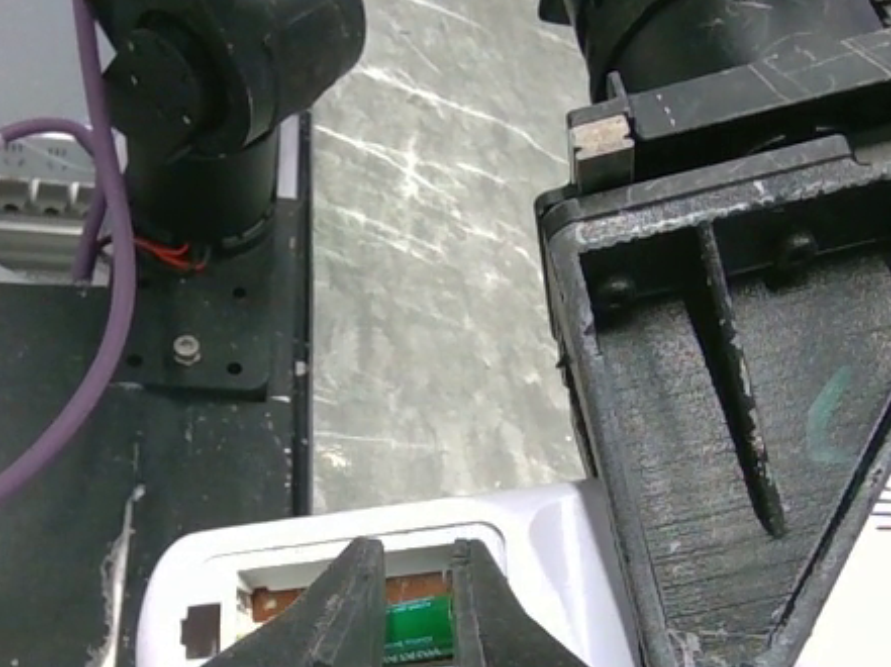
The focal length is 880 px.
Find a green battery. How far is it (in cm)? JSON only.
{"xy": [421, 627], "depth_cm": 14.9}
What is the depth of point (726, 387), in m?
0.139
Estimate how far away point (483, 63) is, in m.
0.521
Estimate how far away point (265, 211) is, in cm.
39.4
